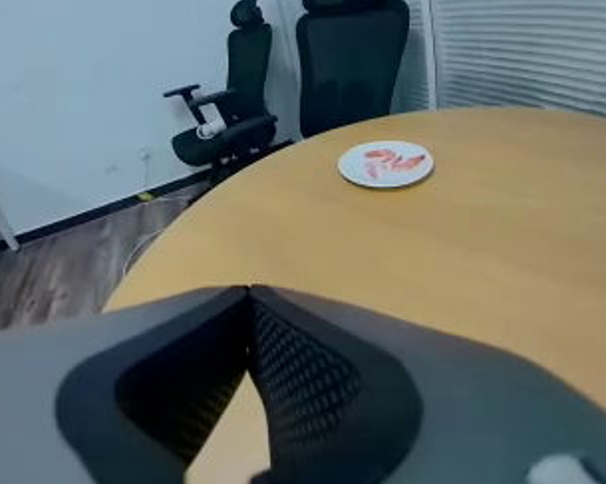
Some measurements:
Comparing how far the surface at [126, 86] and the plate near [386, 165] are from the camera, the farther is the surface at [126, 86].
Between the surface at [34, 316] and the surface at [163, 179], the lens is nearest to the surface at [34, 316].
From the viewpoint of this photo, the surface at [2, 34] is 0.91 m away.
Between the surface at [402, 70] and the surface at [128, 106], the greater distance from the camera belongs to the surface at [128, 106].
From the viewpoint of this photo, the surface at [213, 78] is 1.63 m away.
The real-world distance between the plate near [386, 165] and the surface at [128, 106] is approximately 1.73 m.
